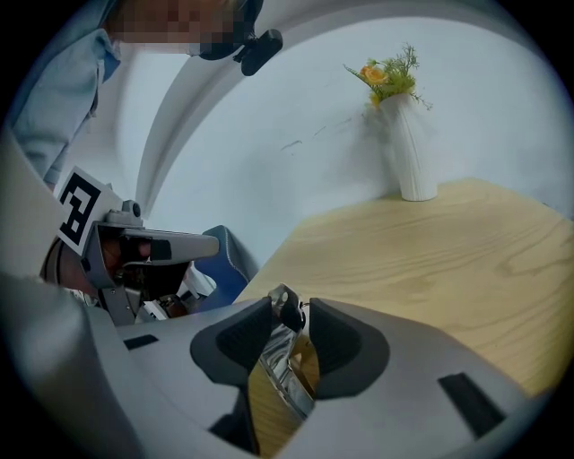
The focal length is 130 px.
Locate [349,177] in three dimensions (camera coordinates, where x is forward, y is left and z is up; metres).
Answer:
(0.380, -0.183, 0.161)

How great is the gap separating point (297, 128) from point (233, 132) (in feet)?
0.87

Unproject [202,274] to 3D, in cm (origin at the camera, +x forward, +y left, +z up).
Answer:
(105.5, 77.9, -40.6)

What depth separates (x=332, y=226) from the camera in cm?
34.1

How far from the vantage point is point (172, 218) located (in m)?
0.93

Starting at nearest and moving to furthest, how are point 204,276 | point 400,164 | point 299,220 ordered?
point 400,164, point 299,220, point 204,276

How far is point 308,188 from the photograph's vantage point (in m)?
0.45

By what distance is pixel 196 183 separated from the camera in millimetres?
640

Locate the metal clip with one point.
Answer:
(288, 373)

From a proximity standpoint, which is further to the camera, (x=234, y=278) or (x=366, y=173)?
(x=234, y=278)

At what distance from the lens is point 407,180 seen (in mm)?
250

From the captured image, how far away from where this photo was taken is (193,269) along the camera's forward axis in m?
1.05

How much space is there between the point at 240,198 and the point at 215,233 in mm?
287

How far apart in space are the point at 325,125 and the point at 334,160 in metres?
0.11

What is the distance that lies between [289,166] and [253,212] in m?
0.26

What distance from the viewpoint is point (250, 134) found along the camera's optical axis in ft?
1.42

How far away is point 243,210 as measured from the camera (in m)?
0.59

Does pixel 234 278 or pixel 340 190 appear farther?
pixel 234 278
